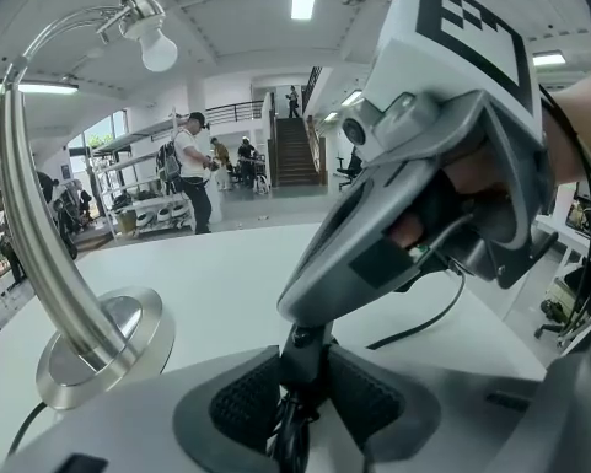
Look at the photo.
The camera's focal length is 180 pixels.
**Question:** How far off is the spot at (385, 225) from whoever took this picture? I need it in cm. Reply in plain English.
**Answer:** Roughly 8.1 cm.

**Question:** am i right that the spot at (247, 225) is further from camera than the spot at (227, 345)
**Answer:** Yes

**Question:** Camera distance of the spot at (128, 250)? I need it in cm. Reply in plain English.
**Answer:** Depth: 35.3 cm.

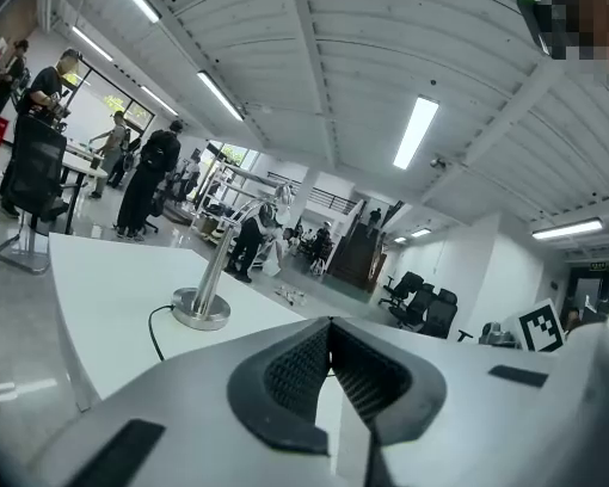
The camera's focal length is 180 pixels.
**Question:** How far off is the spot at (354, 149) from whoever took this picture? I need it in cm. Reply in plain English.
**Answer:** Roughly 294.4 cm.

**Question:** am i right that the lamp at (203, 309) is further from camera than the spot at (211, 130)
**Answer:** No

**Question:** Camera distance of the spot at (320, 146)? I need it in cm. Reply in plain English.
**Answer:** Depth: 333.3 cm.

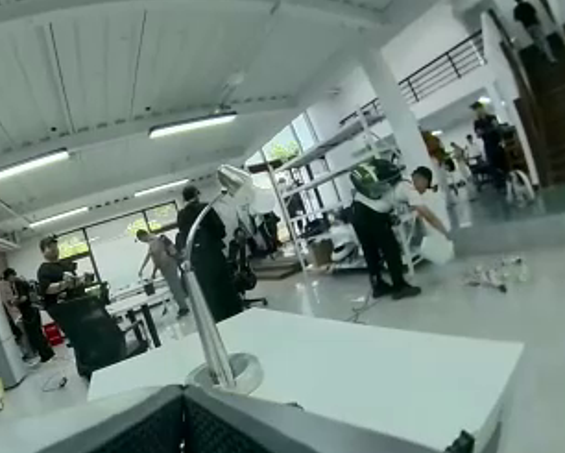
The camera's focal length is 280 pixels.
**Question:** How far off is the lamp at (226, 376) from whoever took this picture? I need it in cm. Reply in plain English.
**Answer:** Roughly 45.6 cm.

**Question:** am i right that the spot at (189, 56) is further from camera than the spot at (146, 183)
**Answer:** No

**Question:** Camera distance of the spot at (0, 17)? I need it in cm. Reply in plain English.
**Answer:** Depth: 90.2 cm.

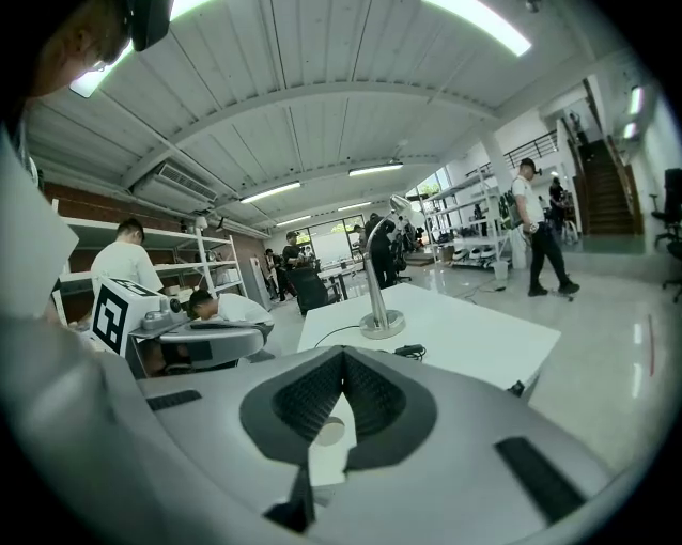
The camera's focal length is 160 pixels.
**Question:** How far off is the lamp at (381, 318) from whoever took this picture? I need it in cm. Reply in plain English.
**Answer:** Roughly 48.8 cm.

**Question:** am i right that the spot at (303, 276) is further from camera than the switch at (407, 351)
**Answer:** Yes

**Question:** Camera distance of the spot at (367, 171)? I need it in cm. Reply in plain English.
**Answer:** Depth: 282.8 cm.

